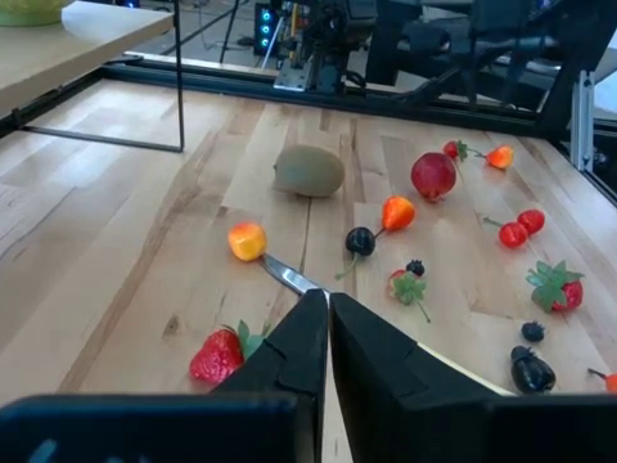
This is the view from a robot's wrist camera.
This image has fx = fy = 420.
**Question:** Please verify whether the lens is less than 9.3cm from the spot at pixel (296,359).
**Answer:** Yes.

**Question:** Assess if the spot at pixel (53,269) is at a larger distance from the camera than the spot at pixel (507,282).
**Answer:** No.

**Question:** Which sits closer to the camera, the spot at pixel (269,165) or the spot at pixel (386,355), in this frame?
**Answer:** spot at pixel (386,355)

**Question:** Which is closest to the camera between the spot at pixel (238,272) and the spot at pixel (377,337)?
**Answer:** spot at pixel (377,337)

